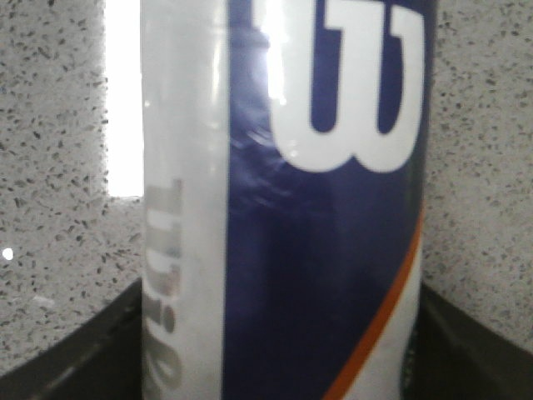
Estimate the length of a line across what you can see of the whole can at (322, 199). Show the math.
Actual span ≈ 5.9 cm
Edges: (145, 199), (421, 199)
Apparent span = 421 − 145 = 276 px
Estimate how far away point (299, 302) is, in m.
0.078
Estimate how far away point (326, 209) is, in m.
0.077
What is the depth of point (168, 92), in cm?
7.9
